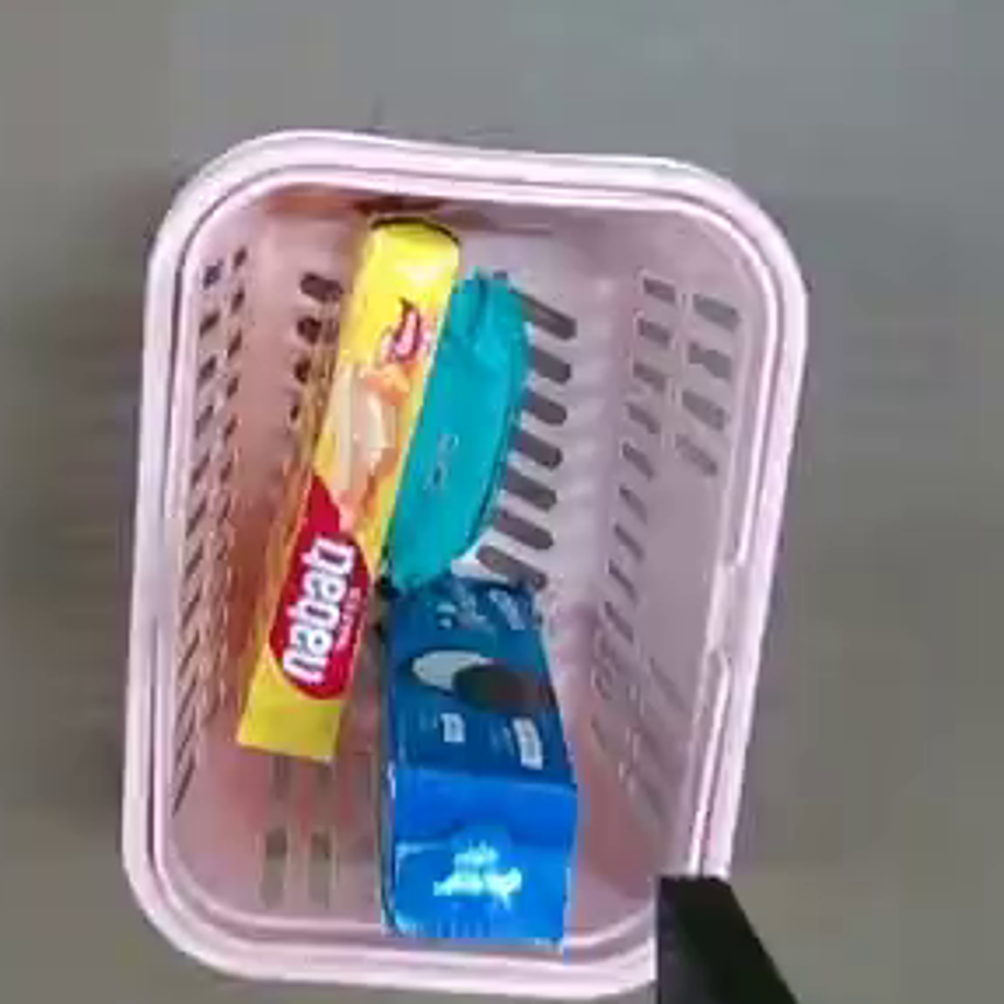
the basket at pixel (449, 169) span across: 20 centimeters
the blue packet at pixel (470, 795) camera depth: 41 centimeters
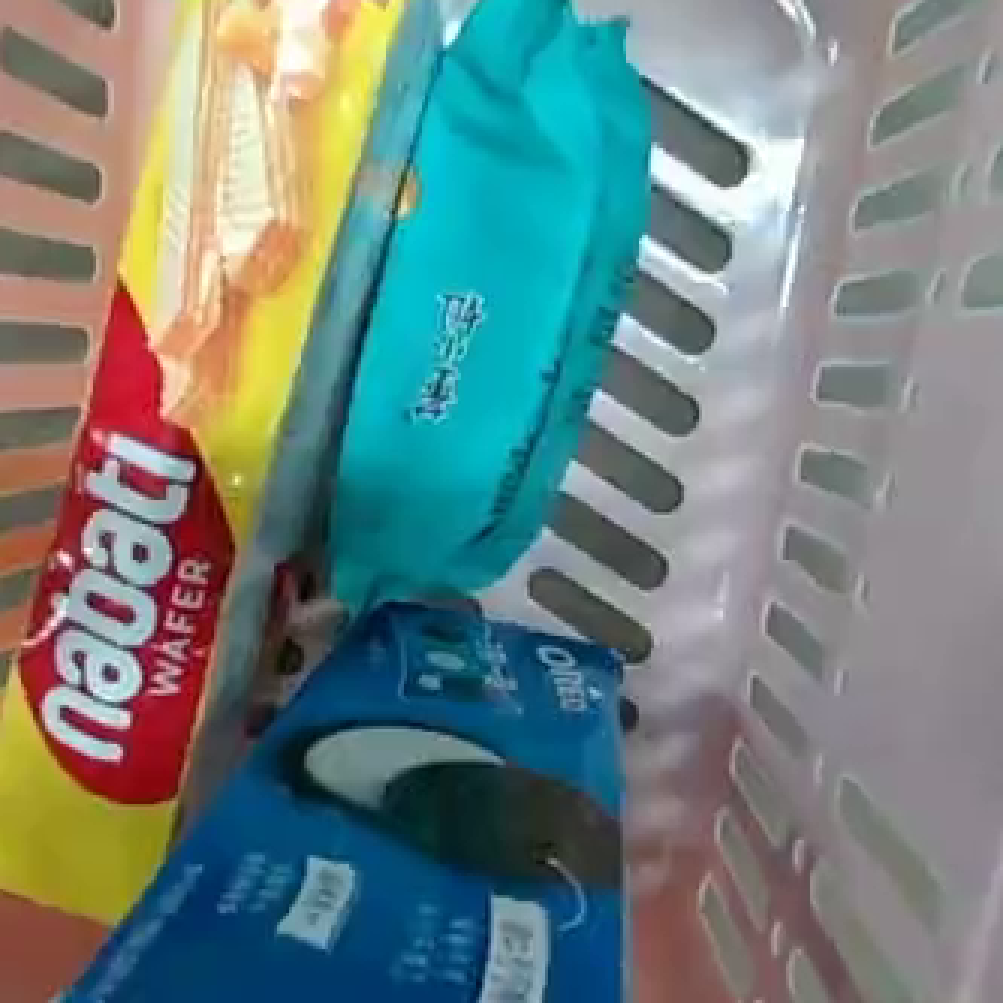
the teal packet at pixel (492, 326) span across: 5 centimeters
the yellow wafer packet at pixel (191, 480) camera depth: 18 centimeters
